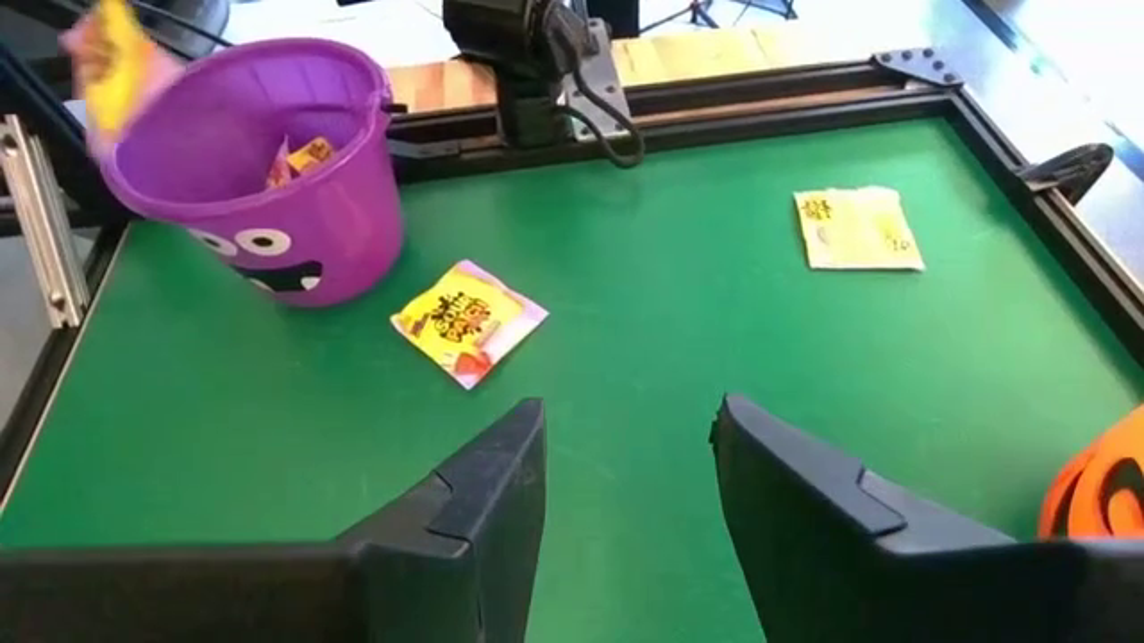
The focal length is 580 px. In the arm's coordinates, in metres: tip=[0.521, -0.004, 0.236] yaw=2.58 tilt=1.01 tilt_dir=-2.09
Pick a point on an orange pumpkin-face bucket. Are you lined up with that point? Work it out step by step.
Orange pumpkin-face bucket: at (1094, 501)
Where the gripper would land if it went straight down: (631, 632)
Error right in the image: about 0.204 m
Error up in the image: about 0.037 m
Image right, in the arm's axes = (cos(yaw), sin(yaw)) = (cos(2.58), sin(2.58)) = (-0.846, 0.533)
Image up, in the arm's axes = (-sin(yaw), cos(yaw)) = (-0.533, -0.846)
Move = error right * image right + error up * image up = 0.204 * (-0.846, 0.533) + 0.037 * (-0.533, -0.846) = (-0.192, 0.077) m
Target = tip + move = (0.521, -0.004) + (-0.192, 0.077) = (0.329, 0.073) m
Distance to move = sqrt((-0.192)^2 + 0.077^2) = 0.207 m
Lined up (within 0.02 m)? 0.207 >= 0.02, so no
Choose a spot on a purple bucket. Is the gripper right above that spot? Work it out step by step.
Purple bucket: at (308, 234)
Where the gripper would land if it went straight down: (631, 632)
Error right in the image: about -0.180 m
Error up in the image: about 0.195 m
Image right, in the arm's axes = (cos(yaw), sin(yaw)) = (cos(2.58), sin(2.58)) = (-0.846, 0.533)
Image up, in the arm's axes = (-sin(yaw), cos(yaw)) = (-0.533, -0.846)
Move = error right * image right + error up * image up = -0.180 * (-0.846, 0.533) + 0.195 * (-0.533, -0.846) = (0.048, -0.261) m
Target = tip + move = (0.521, -0.004) + (0.048, -0.261) = (0.569, -0.265) m
Distance to move = sqrt(0.048^2 + (-0.261)^2) = 0.265 m
Lined up (within 0.02 m)? 0.265 >= 0.02, so no
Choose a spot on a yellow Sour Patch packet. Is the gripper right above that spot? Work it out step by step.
Yellow Sour Patch packet: at (855, 229)
Where the gripper would land if it went straight down: (631, 632)
Error right in the image: about 0.185 m
Error up in the image: about 0.270 m
Image right, in the arm's axes = (cos(yaw), sin(yaw)) = (cos(2.58), sin(2.58)) = (-0.846, 0.533)
Image up, in the arm's axes = (-sin(yaw), cos(yaw)) = (-0.533, -0.846)
Move = error right * image right + error up * image up = 0.185 * (-0.846, 0.533) + 0.270 * (-0.533, -0.846) = (-0.300, -0.130) m
Target = tip + move = (0.521, -0.004) + (-0.300, -0.130) = (0.221, -0.134) m
Distance to move = sqrt((-0.300)^2 + (-0.130)^2) = 0.327 m
Lined up (within 0.02 m)? 0.327 >= 0.02, so no
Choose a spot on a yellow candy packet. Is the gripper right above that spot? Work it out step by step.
Yellow candy packet: at (467, 320)
Where the gripper would land if it went straight down: (631, 632)
Error right in the image: about -0.104 m
Error up in the image: about 0.193 m
Image right, in the arm's axes = (cos(yaw), sin(yaw)) = (cos(2.58), sin(2.58)) = (-0.846, 0.533)
Image up, in the arm's axes = (-sin(yaw), cos(yaw)) = (-0.533, -0.846)
Move = error right * image right + error up * image up = -0.104 * (-0.846, 0.533) + 0.193 * (-0.533, -0.846) = (-0.015, -0.219) m
Target = tip + move = (0.521, -0.004) + (-0.015, -0.219) = (0.506, -0.223) m
Distance to move = sqrt((-0.015)^2 + (-0.219)^2) = 0.220 m
Lined up (within 0.02 m)? 0.220 >= 0.02, so no
